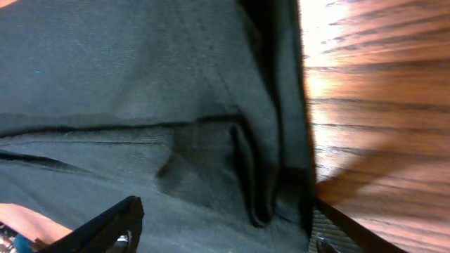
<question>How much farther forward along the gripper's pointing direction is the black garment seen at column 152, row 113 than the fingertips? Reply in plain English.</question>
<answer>The black garment seen at column 152, row 113 lies ahead of the gripper tips, along the gripper axis, by 2.7 cm.</answer>
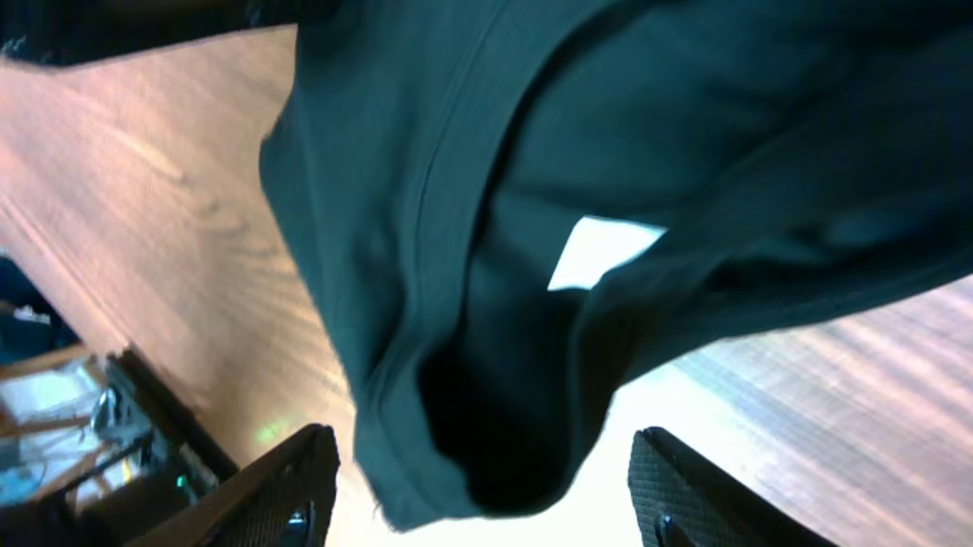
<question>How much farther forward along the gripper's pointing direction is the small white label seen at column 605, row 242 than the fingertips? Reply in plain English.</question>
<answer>The small white label seen at column 605, row 242 lies ahead of the gripper tips, along the gripper axis, by 10.2 cm.</answer>
